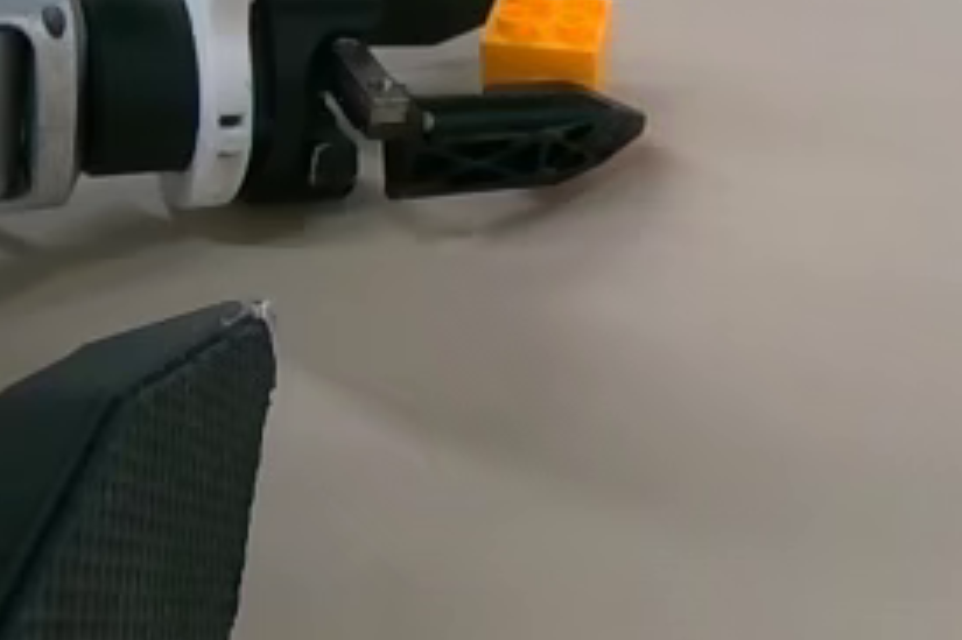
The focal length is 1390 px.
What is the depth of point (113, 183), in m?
0.355
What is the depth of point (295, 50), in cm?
32.0
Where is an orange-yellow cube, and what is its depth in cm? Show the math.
Pixel: (543, 29)
Opposite edges: (484, 32), (606, 36)
Apparent size = √((606 − 484)² + (36 − 32)²) = 122 px
Physical size ≈ 3.3 cm
Distance = focal length × physical size / apparent size = 1390 × 3.3 / 122 = 37.6 cm
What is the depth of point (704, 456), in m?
0.288
